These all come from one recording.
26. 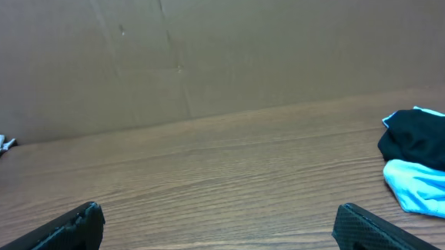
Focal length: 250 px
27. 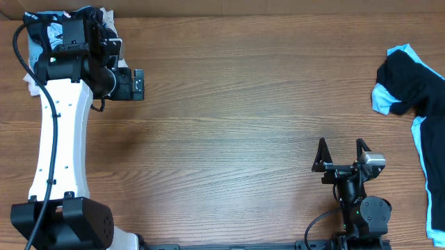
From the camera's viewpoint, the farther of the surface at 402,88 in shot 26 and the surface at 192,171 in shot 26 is the surface at 402,88 in shot 26.
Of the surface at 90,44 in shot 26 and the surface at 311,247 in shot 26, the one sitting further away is the surface at 90,44 in shot 26.
